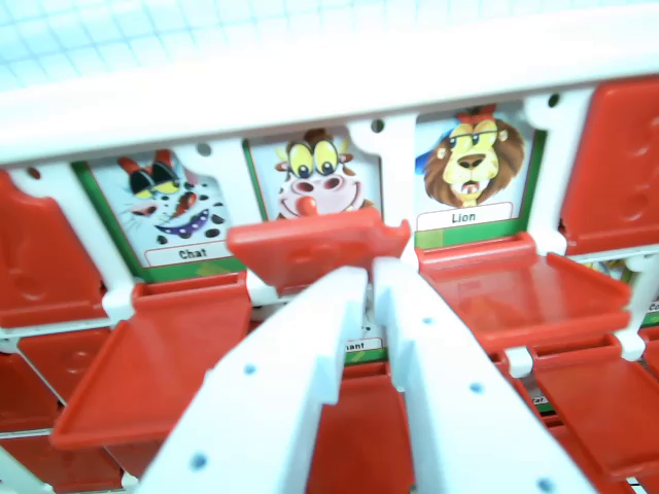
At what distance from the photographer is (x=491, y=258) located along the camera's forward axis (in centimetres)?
7.8

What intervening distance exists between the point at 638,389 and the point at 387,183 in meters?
0.085

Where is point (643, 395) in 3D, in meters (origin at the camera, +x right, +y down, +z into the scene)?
(0.078, 0.041, 0.088)

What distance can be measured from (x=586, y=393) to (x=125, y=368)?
0.106 metres

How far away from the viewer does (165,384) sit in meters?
0.060

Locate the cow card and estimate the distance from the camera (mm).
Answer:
(317, 174), 74 mm

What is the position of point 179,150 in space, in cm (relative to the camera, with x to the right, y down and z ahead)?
(-2.7, -1.5, 6.4)

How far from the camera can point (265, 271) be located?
2.84 inches

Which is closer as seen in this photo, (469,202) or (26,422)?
(469,202)

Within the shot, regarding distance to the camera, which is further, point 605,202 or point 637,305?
point 637,305

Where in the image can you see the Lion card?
(472, 165)

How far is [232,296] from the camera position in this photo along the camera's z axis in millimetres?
79

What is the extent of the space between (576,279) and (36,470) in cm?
16.5

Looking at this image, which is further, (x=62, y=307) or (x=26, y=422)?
(x=26, y=422)

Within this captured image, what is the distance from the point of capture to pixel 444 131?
0.070m

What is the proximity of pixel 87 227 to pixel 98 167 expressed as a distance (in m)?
0.012

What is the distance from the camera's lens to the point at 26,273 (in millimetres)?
73

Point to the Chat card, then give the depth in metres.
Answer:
(165,205), 0.076 metres

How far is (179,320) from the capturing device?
0.074m

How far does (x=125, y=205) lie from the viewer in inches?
2.97
